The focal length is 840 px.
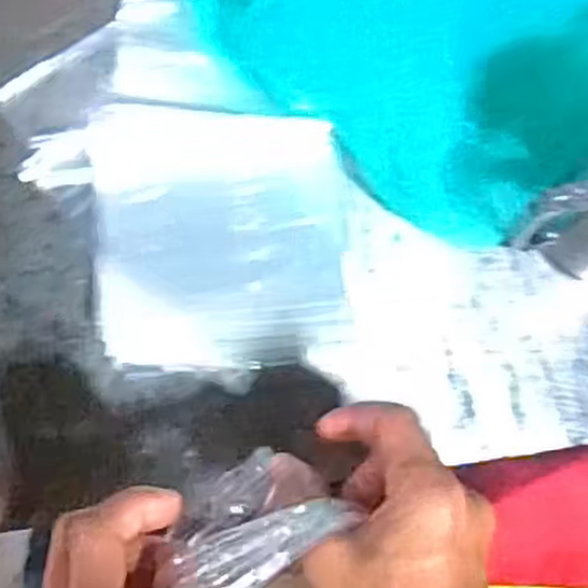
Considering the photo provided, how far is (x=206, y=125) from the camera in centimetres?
53.8

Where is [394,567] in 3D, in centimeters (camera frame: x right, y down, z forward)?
(4.1, 11.2, 36.0)

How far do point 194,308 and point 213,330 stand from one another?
0.018 meters

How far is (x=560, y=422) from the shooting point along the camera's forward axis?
0.528 m

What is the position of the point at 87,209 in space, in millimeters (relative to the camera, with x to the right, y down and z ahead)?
(-134, -55, 529)

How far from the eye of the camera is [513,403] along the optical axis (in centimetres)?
52.9

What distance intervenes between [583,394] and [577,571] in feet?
0.335

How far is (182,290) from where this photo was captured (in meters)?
0.520

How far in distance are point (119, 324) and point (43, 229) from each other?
85 millimetres

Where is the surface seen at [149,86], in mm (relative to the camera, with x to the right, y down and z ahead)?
(-96, -137, 541)

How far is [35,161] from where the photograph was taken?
20.90 inches

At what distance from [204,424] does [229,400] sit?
0.021m

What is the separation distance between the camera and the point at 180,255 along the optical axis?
52.7cm

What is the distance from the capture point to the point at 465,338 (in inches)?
20.88

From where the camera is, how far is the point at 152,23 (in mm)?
551

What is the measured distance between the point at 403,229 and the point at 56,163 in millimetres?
229

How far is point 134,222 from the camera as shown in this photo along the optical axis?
527mm

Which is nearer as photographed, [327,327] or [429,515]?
[429,515]

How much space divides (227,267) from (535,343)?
19.6cm

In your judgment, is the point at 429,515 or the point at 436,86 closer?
the point at 429,515
